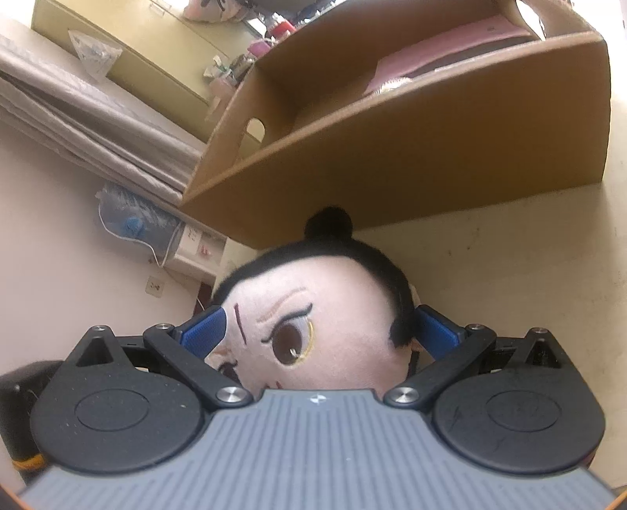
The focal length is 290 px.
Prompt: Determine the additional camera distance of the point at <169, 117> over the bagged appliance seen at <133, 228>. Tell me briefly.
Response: 0.176 m more distance.

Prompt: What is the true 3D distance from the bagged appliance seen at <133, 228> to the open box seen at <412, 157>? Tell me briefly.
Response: Around 1.273 m.

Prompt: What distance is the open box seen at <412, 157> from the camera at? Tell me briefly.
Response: About 0.174 m.

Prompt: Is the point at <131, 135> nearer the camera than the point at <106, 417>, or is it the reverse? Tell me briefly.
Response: The point at <106, 417> is the nearer one.

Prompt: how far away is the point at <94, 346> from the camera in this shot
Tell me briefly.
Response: 0.070 m or so.

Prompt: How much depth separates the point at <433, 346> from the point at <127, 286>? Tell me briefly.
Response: Just about 1.131 m.

